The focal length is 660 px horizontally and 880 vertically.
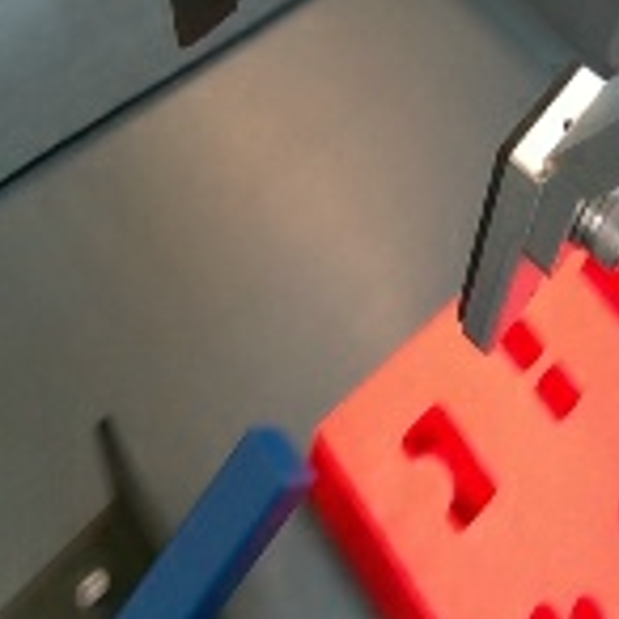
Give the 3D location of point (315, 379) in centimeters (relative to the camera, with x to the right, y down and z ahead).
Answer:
(0.4, 2.9, 37.5)

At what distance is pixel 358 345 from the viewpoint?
0.388 meters

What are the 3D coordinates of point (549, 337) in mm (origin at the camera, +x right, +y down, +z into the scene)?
(125, 11, 347)

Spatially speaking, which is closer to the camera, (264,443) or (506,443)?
(264,443)

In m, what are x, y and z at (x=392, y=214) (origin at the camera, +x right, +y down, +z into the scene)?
(0.053, -0.047, 0.428)

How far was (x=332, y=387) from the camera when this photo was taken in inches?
14.76

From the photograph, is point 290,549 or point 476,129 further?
point 476,129

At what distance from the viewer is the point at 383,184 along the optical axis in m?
0.437

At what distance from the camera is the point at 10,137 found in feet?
1.281

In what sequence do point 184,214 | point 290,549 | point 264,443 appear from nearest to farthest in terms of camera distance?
1. point 264,443
2. point 290,549
3. point 184,214

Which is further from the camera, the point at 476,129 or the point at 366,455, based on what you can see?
the point at 476,129

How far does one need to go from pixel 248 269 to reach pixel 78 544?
150 millimetres

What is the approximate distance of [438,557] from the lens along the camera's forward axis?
29.4cm

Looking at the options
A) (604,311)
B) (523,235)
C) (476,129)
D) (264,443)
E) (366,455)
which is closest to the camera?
(523,235)

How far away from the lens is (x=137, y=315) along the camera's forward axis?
1.230 feet

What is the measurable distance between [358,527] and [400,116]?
0.780 ft

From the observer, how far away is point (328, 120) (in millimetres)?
452

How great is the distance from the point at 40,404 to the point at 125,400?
0.143 feet

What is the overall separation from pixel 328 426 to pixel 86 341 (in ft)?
0.475

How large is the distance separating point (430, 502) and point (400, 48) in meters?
0.283

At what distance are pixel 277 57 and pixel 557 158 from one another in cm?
39.3

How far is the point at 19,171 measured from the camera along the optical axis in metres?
0.401

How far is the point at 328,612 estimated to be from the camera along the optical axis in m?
0.328
